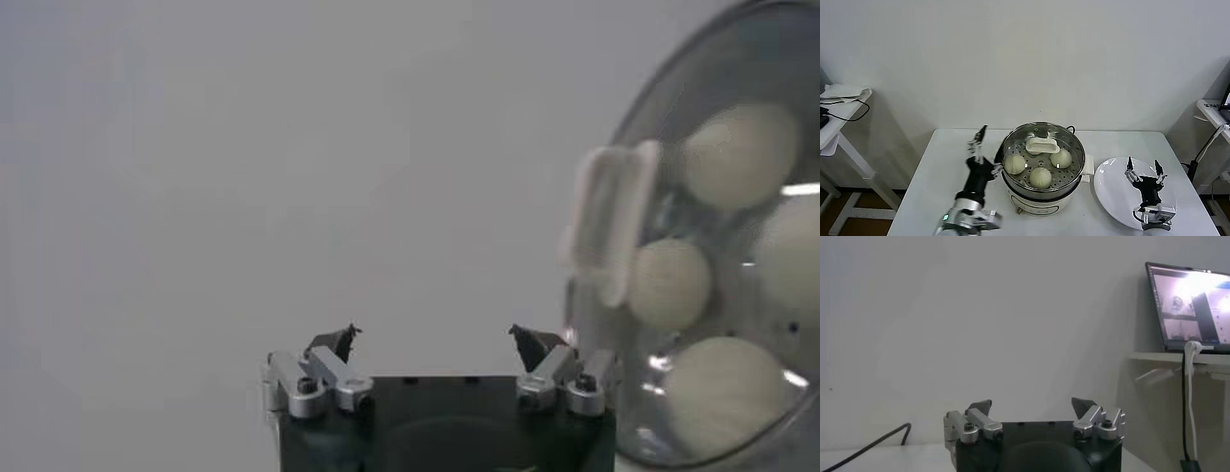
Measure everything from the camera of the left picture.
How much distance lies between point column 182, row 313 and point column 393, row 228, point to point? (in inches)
about 12.3 in
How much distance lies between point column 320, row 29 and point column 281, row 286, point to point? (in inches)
about 14.7 in
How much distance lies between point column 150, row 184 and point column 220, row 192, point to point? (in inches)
about 3.8 in
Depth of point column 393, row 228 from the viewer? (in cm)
about 58.9 cm
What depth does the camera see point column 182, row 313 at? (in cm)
about 57.3 cm
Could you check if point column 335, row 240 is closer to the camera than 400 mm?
nope
